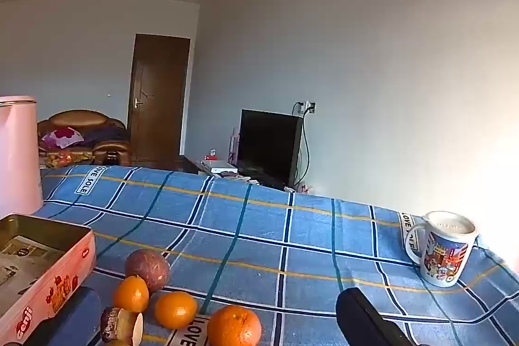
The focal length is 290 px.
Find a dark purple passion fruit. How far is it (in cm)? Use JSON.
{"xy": [147, 270], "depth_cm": 27.2}
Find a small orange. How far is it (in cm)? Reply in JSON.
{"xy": [130, 295], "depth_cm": 24.7}
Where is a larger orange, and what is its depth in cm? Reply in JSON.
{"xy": [234, 329], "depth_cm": 21.6}
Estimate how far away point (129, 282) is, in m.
0.25
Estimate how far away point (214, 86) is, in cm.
329.8
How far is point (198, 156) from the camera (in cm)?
392.9
